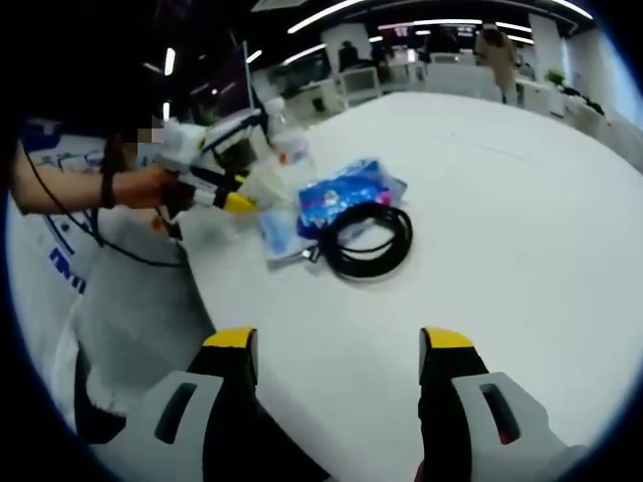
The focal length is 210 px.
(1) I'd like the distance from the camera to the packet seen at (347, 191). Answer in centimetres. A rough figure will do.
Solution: around 30 centimetres
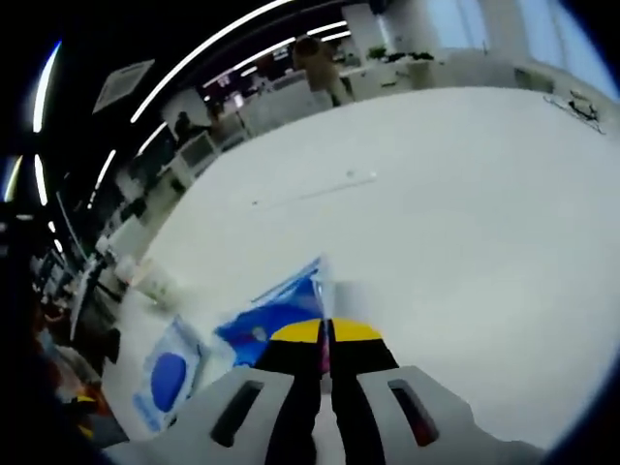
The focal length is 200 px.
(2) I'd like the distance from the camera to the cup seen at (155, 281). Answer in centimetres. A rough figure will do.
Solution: around 25 centimetres
